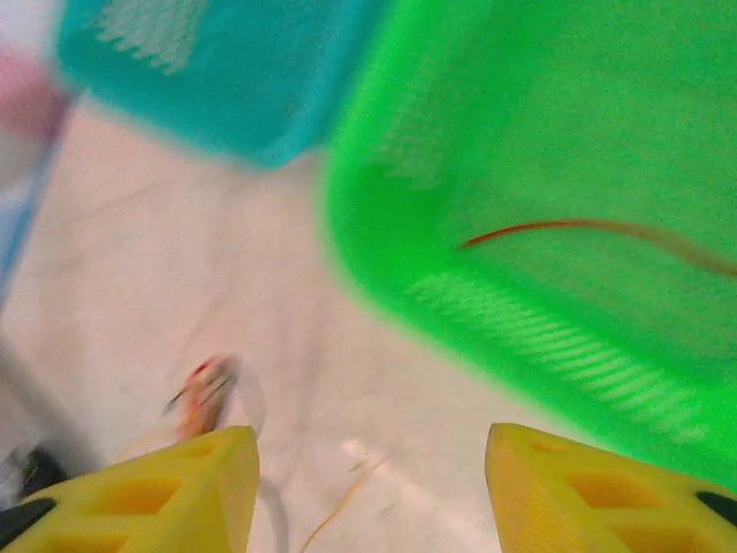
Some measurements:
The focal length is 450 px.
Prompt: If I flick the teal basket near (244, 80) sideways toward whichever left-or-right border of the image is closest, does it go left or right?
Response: left

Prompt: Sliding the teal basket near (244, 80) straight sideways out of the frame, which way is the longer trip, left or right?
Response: right

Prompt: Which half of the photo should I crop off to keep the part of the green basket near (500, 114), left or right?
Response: left

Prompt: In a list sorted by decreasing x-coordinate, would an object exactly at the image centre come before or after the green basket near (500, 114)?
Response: after

